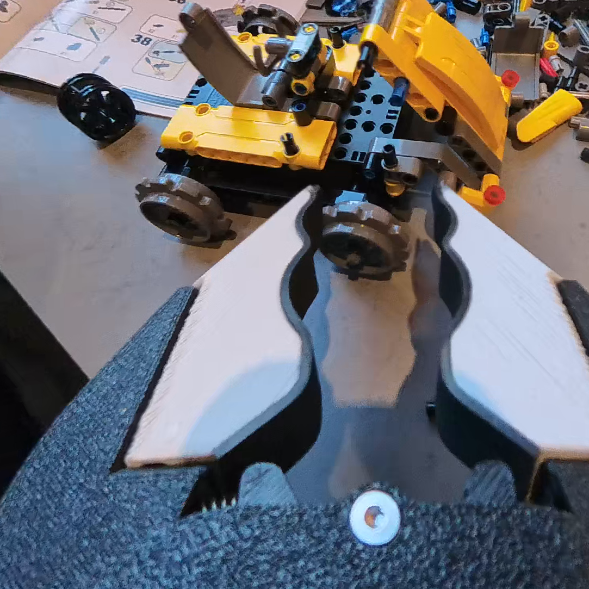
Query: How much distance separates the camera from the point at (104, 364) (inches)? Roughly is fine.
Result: 8 in
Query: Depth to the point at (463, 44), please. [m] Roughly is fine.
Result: 0.14 m
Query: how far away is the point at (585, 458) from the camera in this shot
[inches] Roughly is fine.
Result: 2 in
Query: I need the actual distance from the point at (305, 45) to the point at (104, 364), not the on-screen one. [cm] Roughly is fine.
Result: 15 cm
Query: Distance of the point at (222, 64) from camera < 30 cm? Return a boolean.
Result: True
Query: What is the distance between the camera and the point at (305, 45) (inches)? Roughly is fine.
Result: 6 in
